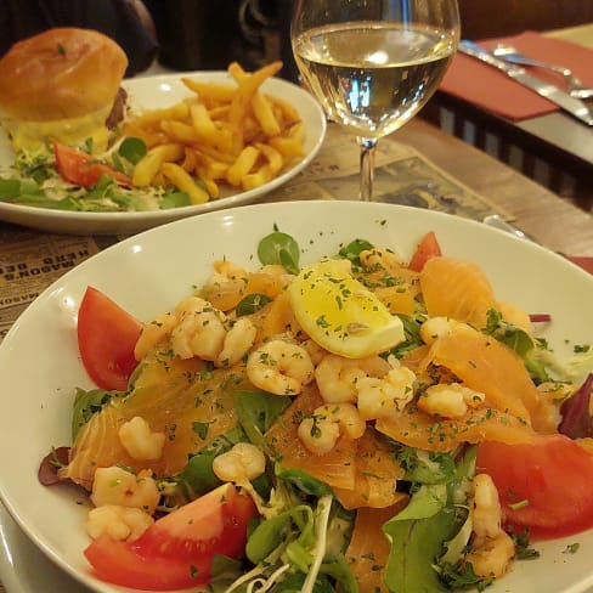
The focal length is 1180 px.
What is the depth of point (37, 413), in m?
0.618
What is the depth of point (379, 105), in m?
0.785
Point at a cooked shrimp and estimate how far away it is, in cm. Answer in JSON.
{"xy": [489, 531], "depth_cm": 56.4}
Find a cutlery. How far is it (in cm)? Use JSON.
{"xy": [504, 226], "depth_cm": 87.3}
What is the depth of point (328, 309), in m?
0.604
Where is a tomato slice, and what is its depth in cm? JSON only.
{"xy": [107, 340], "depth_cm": 67.3}
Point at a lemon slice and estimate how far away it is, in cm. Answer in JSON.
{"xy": [342, 311], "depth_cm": 60.0}
